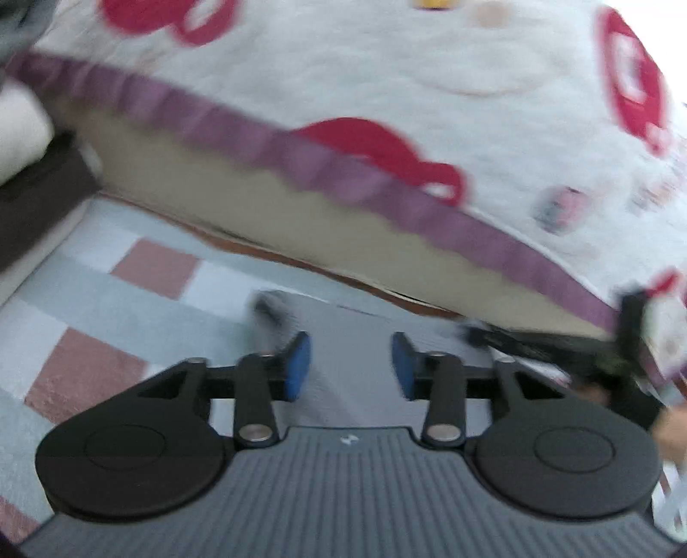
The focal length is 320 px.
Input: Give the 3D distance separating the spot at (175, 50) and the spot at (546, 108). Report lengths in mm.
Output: 395 mm.
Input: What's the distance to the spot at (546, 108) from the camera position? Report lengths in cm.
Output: 27.1 cm.
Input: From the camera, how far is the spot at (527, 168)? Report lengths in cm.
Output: 30.8 cm.
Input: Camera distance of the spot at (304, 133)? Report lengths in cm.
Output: 28.7 cm.
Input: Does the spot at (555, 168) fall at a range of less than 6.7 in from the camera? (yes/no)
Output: No.
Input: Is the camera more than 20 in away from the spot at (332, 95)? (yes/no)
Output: No.
